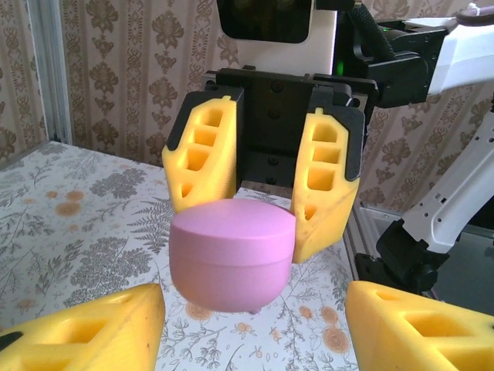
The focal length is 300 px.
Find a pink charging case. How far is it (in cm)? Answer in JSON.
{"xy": [232, 245], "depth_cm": 7.7}
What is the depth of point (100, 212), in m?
0.55
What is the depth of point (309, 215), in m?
0.11
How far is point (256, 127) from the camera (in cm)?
17.2
